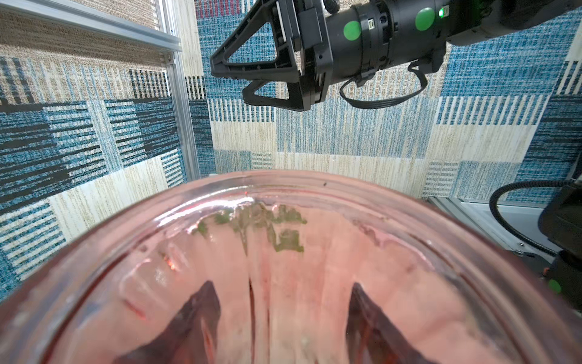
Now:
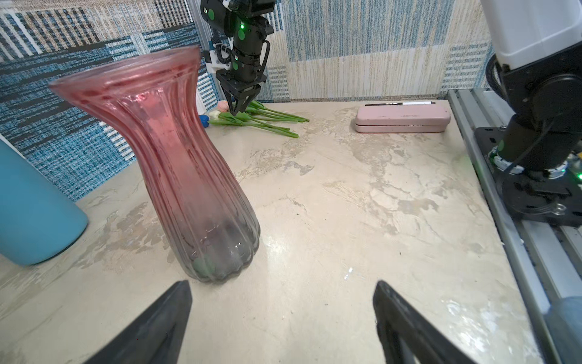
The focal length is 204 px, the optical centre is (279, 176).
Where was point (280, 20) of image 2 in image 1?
[272, 113]
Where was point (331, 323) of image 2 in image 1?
out of view
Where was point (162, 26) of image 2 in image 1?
[133, 96]
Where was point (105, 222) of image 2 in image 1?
out of view
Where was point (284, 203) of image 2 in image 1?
out of view
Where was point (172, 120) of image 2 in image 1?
out of view
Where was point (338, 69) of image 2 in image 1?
[328, 165]
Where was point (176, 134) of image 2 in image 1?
out of view
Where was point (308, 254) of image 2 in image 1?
out of view
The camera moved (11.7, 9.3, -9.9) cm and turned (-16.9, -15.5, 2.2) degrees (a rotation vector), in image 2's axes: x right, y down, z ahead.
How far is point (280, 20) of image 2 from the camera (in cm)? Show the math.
In image 1: (272, 113)
Lens distortion: small, but non-square pixels can throw off triangulation
Depth: about 59.8 cm
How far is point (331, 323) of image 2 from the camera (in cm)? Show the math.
In image 1: out of view, so can't triangulate
Depth: about 19.3 cm
